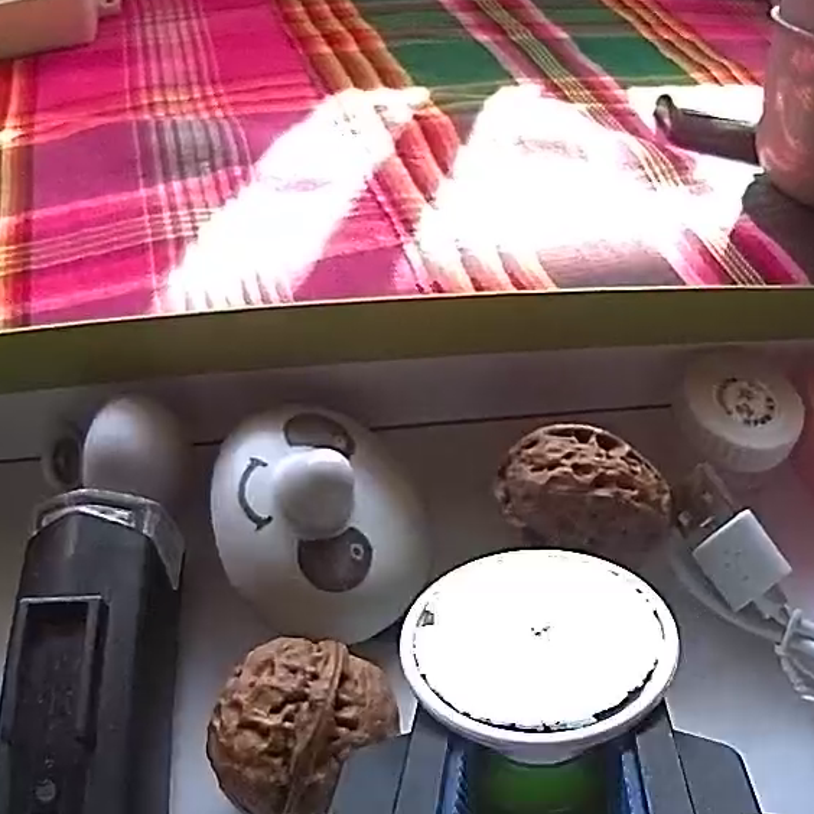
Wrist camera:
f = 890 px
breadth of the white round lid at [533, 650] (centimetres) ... 3.2
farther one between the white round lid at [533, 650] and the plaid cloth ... plaid cloth
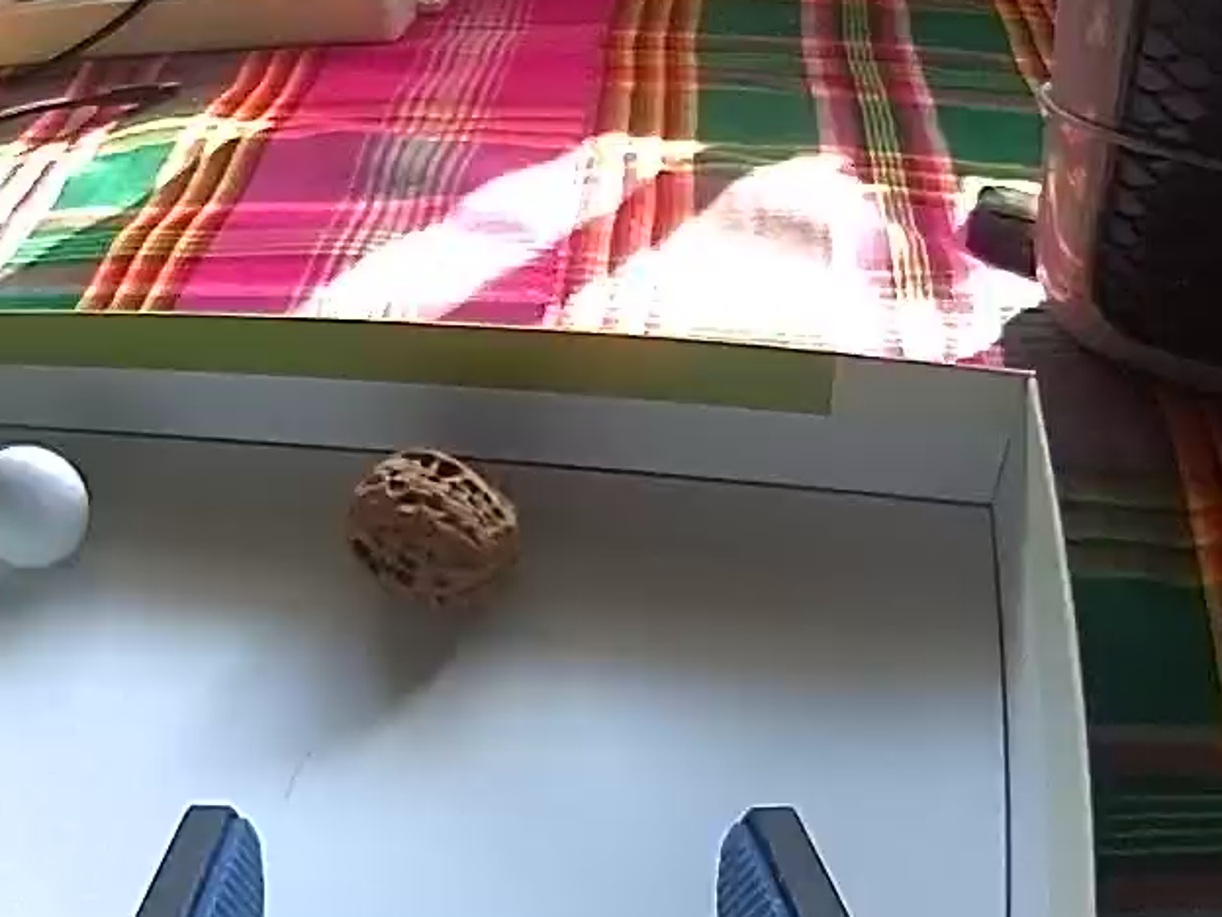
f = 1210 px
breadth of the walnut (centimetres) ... 2.9
